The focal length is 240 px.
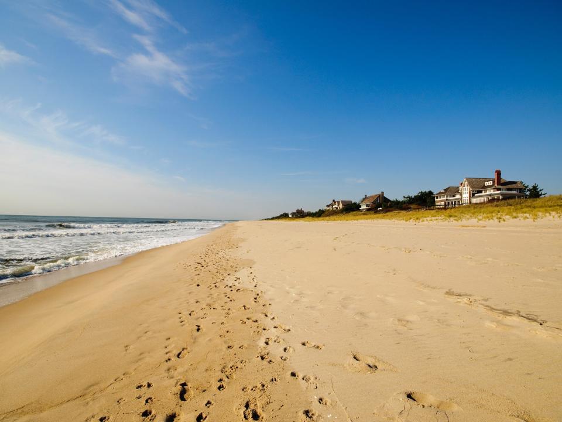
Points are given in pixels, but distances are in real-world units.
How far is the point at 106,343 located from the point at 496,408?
5.17 m

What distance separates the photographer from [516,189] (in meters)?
60.1

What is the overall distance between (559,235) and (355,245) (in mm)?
7776

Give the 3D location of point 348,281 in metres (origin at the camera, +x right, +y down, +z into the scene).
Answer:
(1.70, 1.79, 6.11)

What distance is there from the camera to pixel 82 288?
782cm

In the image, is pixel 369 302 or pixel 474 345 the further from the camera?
pixel 369 302

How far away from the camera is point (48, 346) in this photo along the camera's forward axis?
404 cm

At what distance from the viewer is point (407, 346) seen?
3.21m

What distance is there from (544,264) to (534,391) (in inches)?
219

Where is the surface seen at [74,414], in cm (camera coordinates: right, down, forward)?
(-222, 218, 259)

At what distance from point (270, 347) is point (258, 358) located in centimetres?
31

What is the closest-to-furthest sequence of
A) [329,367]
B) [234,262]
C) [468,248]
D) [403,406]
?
[403,406]
[329,367]
[468,248]
[234,262]

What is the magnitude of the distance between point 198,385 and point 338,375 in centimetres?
165

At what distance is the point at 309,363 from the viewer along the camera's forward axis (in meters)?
3.08

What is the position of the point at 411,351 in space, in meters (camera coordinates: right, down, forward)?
(1.67, 1.80, 3.08)

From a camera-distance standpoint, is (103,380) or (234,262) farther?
(234,262)

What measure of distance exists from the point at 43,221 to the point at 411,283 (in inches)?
3573

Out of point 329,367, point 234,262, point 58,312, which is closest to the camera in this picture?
point 329,367

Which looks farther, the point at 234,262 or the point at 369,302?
the point at 234,262

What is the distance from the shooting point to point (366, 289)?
214 inches

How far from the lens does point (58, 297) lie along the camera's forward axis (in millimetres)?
6941

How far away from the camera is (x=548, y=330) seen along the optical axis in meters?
3.10

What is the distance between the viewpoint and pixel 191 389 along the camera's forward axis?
9.23 ft
